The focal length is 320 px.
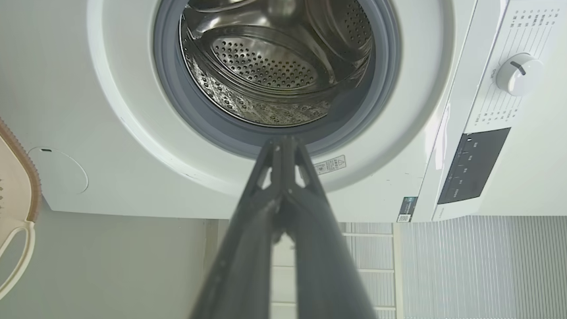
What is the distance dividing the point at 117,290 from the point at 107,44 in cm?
78.9

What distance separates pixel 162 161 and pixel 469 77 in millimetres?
492

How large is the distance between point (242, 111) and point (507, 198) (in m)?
0.552

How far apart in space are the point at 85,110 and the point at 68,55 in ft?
0.294

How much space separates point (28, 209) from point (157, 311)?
0.944 m

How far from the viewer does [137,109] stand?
504 millimetres

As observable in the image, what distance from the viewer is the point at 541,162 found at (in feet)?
1.920

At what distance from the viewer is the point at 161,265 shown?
126.8 centimetres

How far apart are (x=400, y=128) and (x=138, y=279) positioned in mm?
984

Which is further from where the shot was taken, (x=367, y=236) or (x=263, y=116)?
(x=367, y=236)

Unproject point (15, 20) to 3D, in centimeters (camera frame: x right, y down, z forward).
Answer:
(-35.8, -18.4, 40.7)

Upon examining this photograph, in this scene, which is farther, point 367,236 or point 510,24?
point 367,236

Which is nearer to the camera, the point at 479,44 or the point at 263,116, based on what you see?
the point at 479,44

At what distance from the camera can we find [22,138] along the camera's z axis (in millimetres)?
534

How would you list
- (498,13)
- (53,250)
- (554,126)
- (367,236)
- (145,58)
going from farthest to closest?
(367,236), (53,250), (554,126), (145,58), (498,13)

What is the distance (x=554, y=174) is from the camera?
0.606 metres

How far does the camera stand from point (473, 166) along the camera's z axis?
0.547m

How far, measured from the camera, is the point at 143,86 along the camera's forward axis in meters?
0.480

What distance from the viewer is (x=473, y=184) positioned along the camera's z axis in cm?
57.5

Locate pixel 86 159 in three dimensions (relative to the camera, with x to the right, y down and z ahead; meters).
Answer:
(-0.337, 0.000, 0.556)

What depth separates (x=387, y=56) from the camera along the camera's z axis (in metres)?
0.435

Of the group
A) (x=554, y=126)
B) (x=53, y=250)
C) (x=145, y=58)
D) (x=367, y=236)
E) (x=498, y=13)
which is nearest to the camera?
(x=498, y=13)

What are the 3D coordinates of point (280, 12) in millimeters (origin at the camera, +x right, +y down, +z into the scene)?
(-10, -358, 760)
